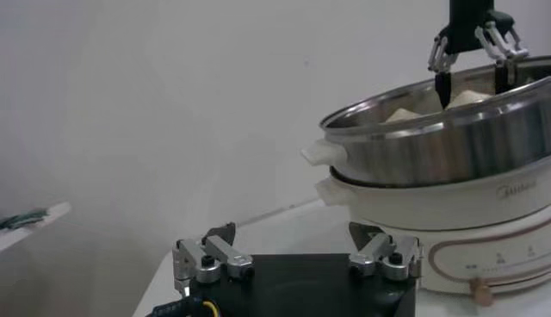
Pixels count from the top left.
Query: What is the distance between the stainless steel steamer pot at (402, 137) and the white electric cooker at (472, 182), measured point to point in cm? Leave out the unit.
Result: 7.7
